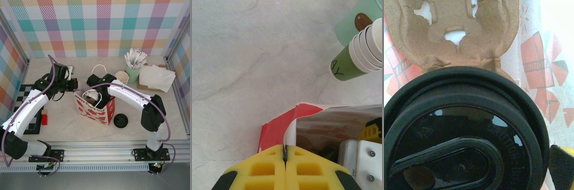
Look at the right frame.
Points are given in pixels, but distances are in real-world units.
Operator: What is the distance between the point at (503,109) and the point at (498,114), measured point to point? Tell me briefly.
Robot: approx 0.3 cm
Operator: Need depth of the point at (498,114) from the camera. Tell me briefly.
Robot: About 7.5 cm.
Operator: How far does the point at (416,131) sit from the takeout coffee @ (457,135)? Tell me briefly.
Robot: The distance is about 1.9 cm.
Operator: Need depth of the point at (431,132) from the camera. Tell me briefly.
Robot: 7.4 cm from the camera.
